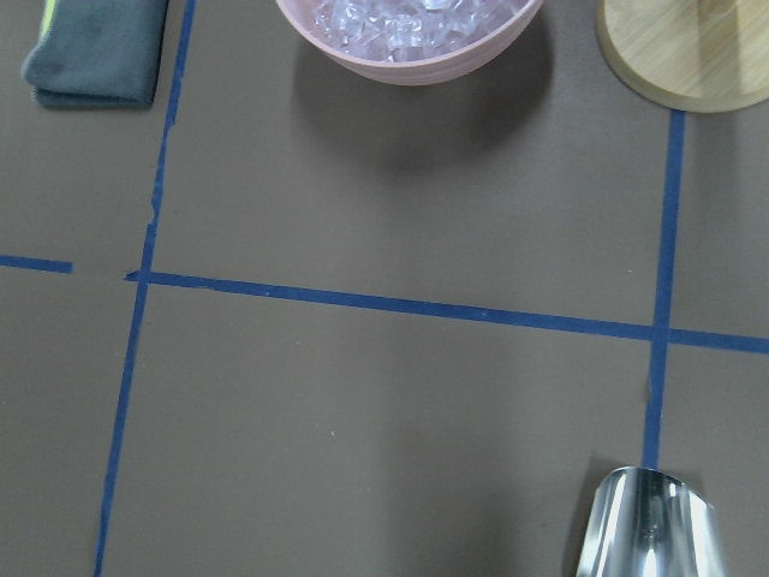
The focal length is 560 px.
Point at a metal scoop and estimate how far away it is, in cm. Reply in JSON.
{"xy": [653, 528], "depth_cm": 34.9}
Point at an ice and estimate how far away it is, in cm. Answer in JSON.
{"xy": [386, 30], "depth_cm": 38.8}
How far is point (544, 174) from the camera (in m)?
0.408
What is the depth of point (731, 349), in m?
0.369
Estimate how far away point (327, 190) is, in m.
0.442
